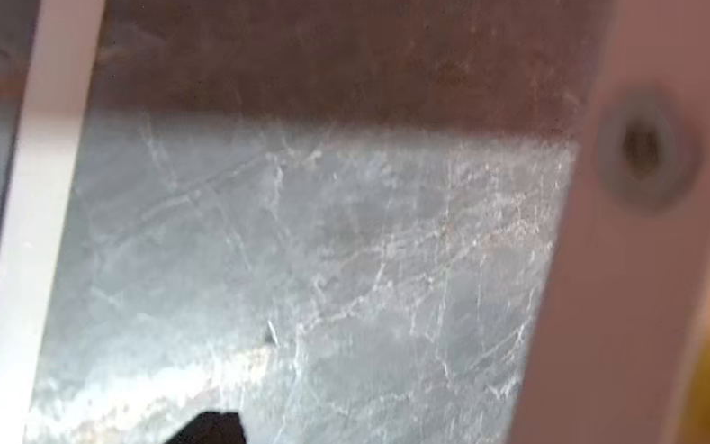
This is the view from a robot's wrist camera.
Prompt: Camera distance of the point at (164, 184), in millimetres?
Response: roughly 191 mm

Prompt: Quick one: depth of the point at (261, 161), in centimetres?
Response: roughly 20.5 cm

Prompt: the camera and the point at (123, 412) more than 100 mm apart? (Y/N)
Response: Y

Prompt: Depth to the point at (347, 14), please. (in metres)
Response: roughly 0.201 m

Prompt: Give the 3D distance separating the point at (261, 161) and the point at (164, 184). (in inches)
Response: roughly 1.1 in

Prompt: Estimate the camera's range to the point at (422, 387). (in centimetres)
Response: roughly 29.5 cm

